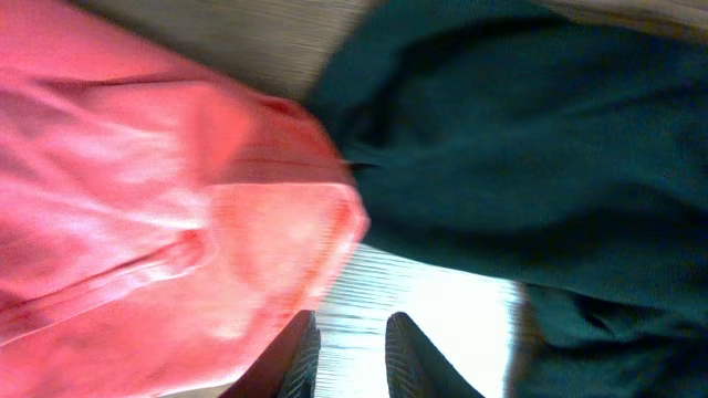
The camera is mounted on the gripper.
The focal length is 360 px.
> to reach the fabric at pixel <514, 121> the gripper should move how much each direction in its frame
[a] right: 0.068m / down: 0.039m / forward: 0.078m
[b] right: 0.068m / up: 0.039m / forward: 0.078m
[c] left: 0.068m / down: 0.039m / forward: 0.078m
[d] left: 0.068m / up: 0.039m / forward: 0.078m
b
